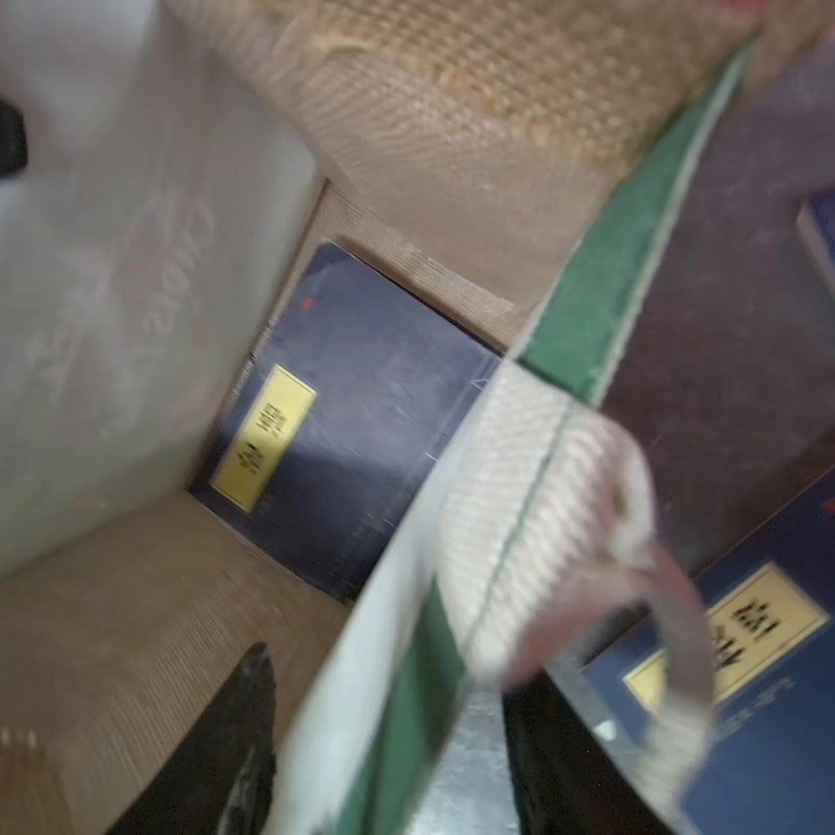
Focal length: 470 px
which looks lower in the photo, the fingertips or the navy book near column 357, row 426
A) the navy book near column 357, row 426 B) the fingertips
B
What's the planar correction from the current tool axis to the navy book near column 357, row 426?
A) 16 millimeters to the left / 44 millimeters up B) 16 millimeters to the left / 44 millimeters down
B
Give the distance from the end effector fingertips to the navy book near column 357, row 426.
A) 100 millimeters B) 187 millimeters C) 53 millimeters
B
